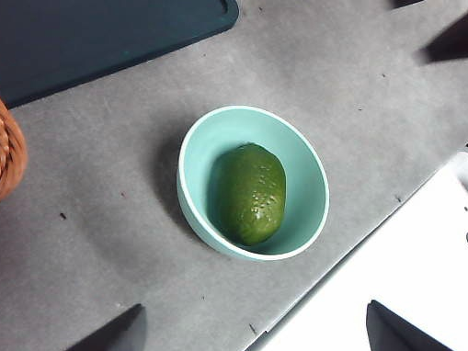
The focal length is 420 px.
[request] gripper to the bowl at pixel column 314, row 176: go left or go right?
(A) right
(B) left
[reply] (A)
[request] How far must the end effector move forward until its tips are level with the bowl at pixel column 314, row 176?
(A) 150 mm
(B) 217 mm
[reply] (B)
